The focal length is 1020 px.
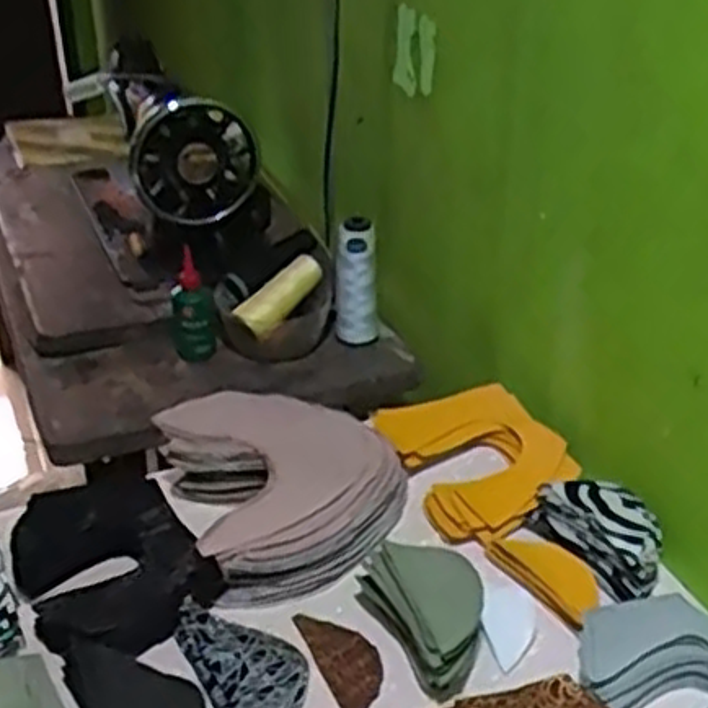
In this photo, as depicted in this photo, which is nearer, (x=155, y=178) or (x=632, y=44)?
(x=632, y=44)

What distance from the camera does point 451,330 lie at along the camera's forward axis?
1064mm

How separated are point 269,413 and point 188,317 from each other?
221 millimetres

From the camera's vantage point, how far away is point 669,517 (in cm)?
78.0

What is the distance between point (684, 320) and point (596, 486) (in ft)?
0.544

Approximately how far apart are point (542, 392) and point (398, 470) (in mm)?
157

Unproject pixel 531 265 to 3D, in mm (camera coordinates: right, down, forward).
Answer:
(157, -79, 904)

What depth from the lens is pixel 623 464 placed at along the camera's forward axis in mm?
820

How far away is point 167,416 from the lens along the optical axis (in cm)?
86.9

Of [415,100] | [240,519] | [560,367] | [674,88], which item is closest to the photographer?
[674,88]

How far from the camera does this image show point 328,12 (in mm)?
1122

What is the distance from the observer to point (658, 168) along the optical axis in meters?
0.724

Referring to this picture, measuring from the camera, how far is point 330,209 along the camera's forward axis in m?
1.247

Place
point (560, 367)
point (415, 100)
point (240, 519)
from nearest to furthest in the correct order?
point (240, 519) → point (560, 367) → point (415, 100)

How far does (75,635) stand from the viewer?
712mm

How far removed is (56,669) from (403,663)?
0.251 meters

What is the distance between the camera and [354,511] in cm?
80.1

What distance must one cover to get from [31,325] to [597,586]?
2.203ft

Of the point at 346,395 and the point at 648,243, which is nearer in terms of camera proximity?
the point at 648,243

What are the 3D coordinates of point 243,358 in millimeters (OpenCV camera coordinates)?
(-117, 5, 1089)

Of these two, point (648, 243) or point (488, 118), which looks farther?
point (488, 118)

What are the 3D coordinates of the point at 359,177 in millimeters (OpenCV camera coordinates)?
(7, -207, 1214)

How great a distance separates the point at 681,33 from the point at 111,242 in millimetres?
782
